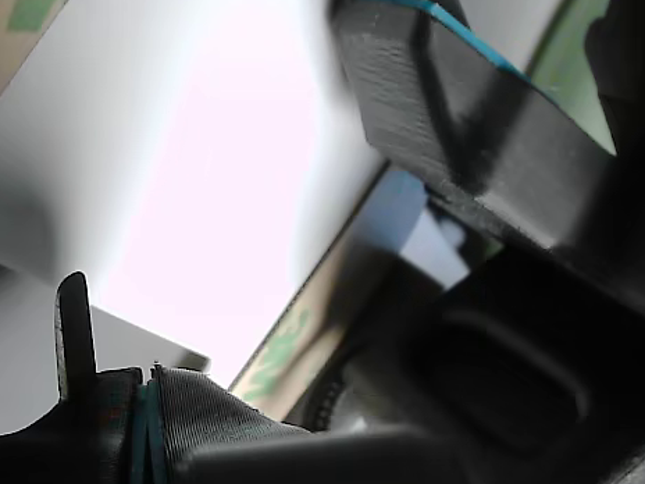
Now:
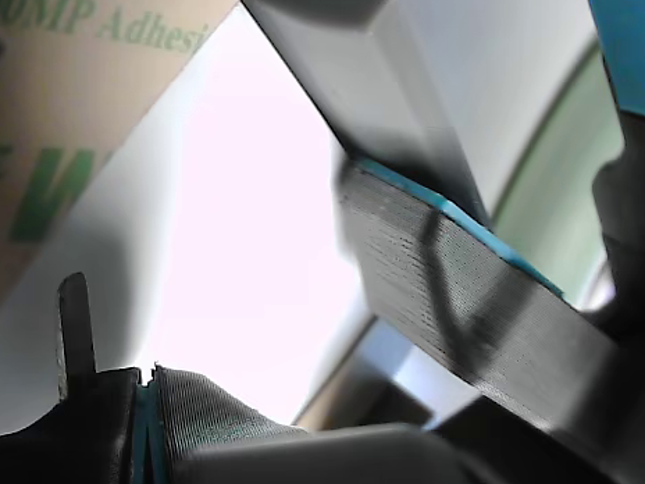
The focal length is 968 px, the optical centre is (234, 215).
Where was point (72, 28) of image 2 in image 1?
out of view
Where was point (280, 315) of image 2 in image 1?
[281, 154]
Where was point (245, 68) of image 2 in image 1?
out of view
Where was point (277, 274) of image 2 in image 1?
[275, 106]
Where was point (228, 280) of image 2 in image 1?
[227, 104]
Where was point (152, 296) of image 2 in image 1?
[151, 110]
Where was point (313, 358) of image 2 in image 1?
[318, 212]
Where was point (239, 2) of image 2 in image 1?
out of view
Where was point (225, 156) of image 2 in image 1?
out of view
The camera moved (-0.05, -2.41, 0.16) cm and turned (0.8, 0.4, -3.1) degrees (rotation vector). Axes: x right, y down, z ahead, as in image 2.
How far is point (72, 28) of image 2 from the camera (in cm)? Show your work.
Match in image 1: out of view, so can't triangulate
Depth ≈ 9.2 cm
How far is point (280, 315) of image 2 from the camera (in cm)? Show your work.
Match in image 1: (281, 154)
Lens distortion: small
With the camera's turn undone = (281, 154) rotated by (-0.8, -0.4, 3.1) degrees = (277, 170)
Parallax in y = 170 - 315 = -145 px
Pixels from centre = 170 - 215 = -45 px
Depth = (focal length · move down - pixels from centre · move ahead) / parallax = (968 · (-2.41) - (-45) · 0.16) / (-145) = (-2332.88 - (-7.2)) / (-145) = -2325.68 / (-145) = 16.0 cm
